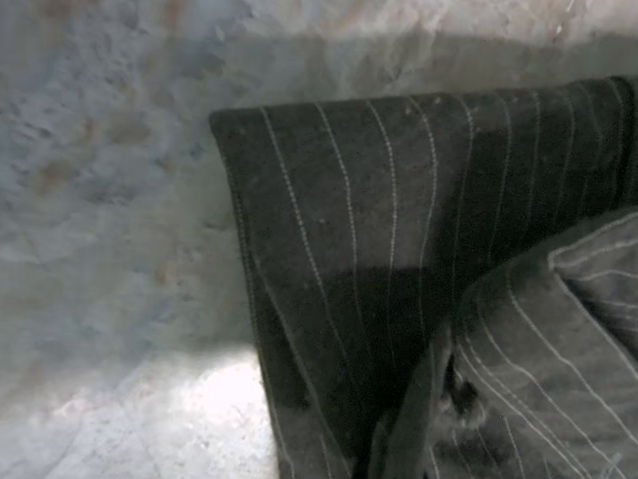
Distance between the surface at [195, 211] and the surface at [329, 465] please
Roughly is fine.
0.08 m
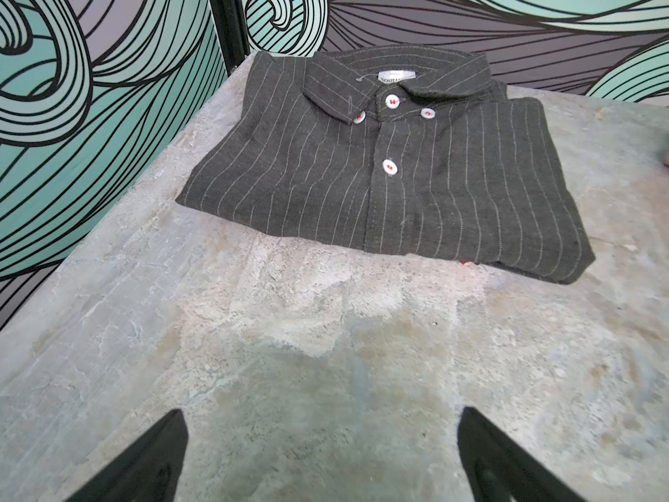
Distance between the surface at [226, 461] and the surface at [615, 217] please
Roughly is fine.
0.32 m
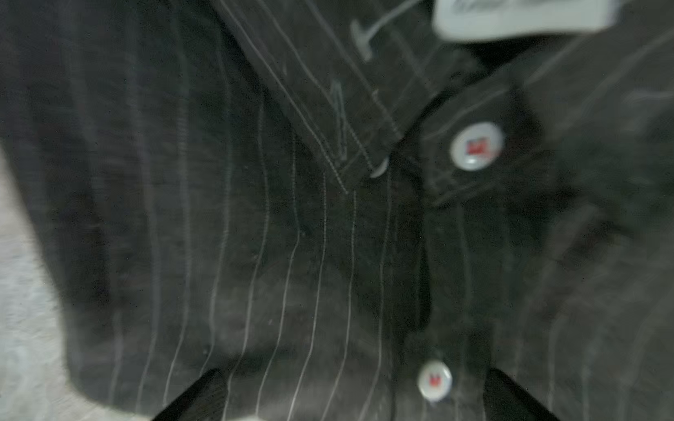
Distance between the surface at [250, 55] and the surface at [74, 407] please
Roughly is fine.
0.23 m
